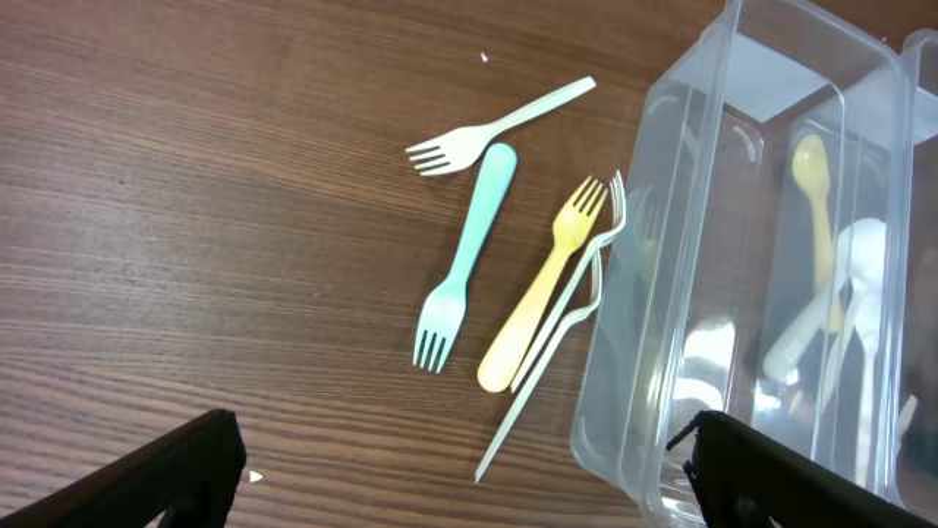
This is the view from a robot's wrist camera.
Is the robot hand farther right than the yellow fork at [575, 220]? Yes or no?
no
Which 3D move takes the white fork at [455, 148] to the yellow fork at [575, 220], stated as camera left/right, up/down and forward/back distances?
0.082 metres right / 0.047 metres down / 0.010 metres forward
